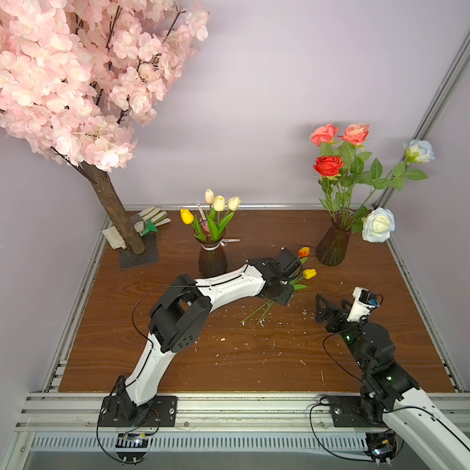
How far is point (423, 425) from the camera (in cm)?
53.5
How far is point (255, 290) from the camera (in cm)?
65.7
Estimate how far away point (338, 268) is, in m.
1.028
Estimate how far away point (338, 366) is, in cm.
73.1
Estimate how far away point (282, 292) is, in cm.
82.1
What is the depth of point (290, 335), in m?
0.881
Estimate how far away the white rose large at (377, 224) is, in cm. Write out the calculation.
True size ≈ 8.9 cm
Opposite edges: (377, 207), (377, 242)
Size in pixels = 242 - 207 = 35 px
Focal length ≈ 280 px
Depth = focal length · true size / size in pixels = 280 · 8.9 / 35 = 71.2 cm
